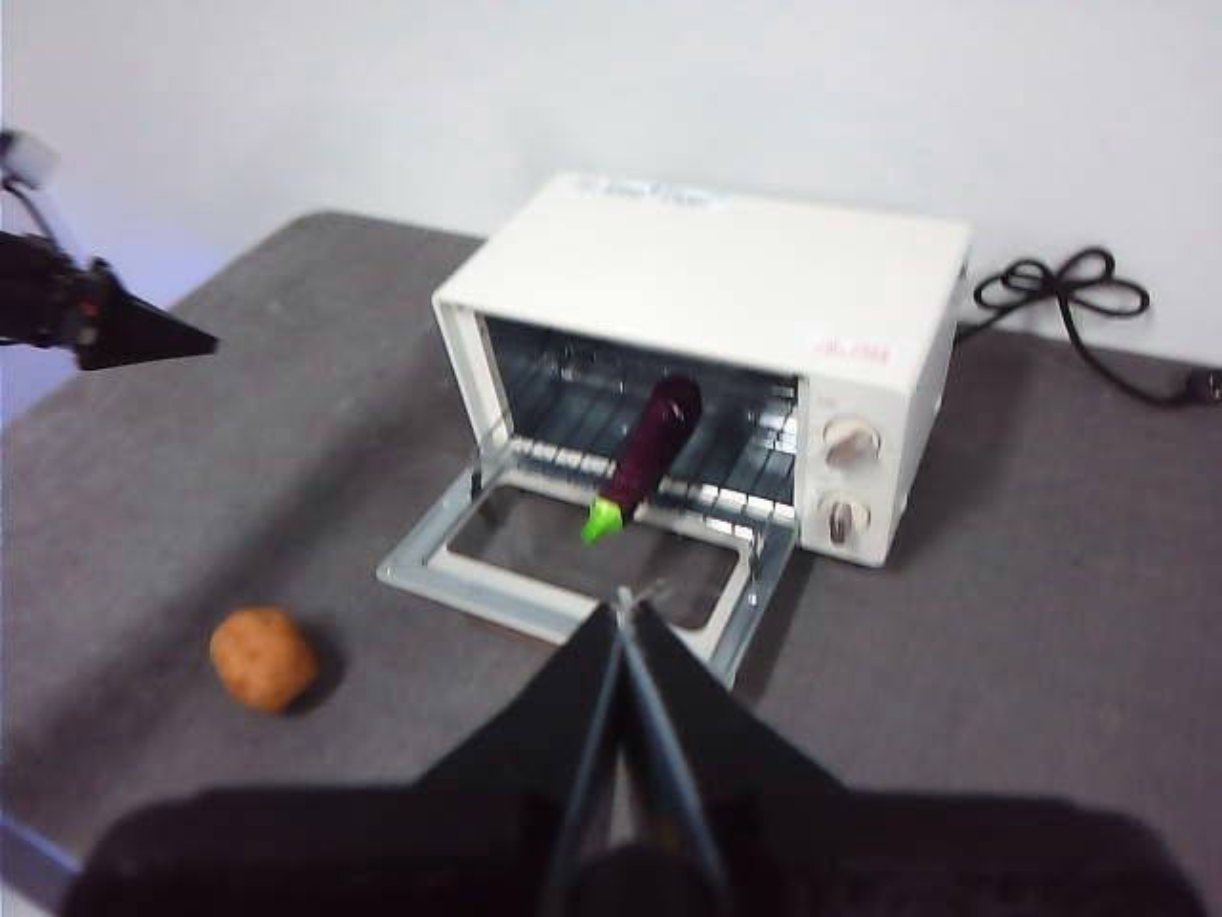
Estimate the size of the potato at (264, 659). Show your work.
True size ~ 7.8 cm
Edges: (225, 620), (298, 693)
Size in pixels = sqrt((298 - 225)**2 + (693 - 620)**2) = 103 px
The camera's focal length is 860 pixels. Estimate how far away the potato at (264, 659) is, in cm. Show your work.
Depth = focal length * true size / size in pixels = 860 * 7.8 / 103 = 65.1 cm
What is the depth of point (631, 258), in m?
0.665
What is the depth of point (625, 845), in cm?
11.1
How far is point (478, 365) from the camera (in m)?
0.699
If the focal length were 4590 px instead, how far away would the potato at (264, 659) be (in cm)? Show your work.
Depth = focal length * true size / size in pixels = 4590 * 7.8 / 103 = 347.6 cm
